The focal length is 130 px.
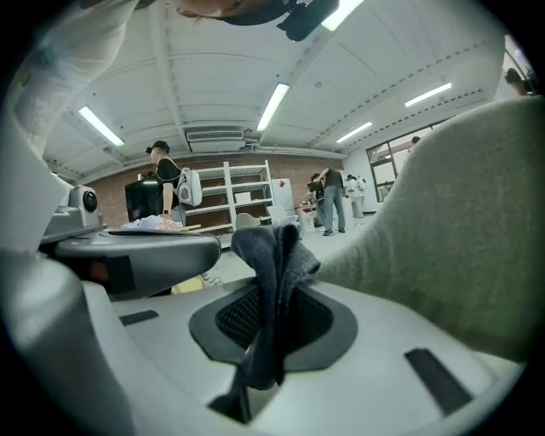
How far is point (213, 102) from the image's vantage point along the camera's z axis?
76.11 inches

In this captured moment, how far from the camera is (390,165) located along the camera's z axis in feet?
11.94

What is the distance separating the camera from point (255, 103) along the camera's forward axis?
225.0 cm

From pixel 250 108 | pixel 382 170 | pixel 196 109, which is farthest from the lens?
pixel 382 170

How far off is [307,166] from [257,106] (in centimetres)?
255.8

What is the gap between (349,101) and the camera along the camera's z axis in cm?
234.4

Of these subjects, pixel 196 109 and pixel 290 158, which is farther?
pixel 290 158

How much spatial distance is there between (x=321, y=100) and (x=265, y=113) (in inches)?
57.05

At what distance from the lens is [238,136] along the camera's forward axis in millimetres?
2989

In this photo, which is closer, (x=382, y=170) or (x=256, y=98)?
(x=256, y=98)

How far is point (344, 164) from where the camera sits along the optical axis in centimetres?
492.9

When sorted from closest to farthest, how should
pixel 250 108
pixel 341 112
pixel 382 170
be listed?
1. pixel 250 108
2. pixel 341 112
3. pixel 382 170

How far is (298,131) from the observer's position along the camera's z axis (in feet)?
12.53

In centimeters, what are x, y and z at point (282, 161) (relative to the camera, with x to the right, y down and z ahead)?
(19.7, -165.7, 393.9)

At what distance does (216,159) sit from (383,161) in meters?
5.78

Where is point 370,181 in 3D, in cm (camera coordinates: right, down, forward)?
(372.7, -124.7, 437.9)

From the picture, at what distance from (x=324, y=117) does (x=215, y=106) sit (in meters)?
2.88

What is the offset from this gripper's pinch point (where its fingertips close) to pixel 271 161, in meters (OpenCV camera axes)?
(-0.144, -1.656, 3.703)

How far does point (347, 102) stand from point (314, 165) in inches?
90.85

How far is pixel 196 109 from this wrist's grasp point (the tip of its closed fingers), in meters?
3.30

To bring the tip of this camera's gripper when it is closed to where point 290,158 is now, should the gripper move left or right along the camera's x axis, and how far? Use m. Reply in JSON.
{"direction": "right", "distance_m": 0.494}

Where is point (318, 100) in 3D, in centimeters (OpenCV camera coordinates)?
(99.8, -264.4, 234.6)

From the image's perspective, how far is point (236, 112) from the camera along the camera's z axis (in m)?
2.44

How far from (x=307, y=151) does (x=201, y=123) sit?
3355 mm

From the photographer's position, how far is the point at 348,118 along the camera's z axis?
2.97 m
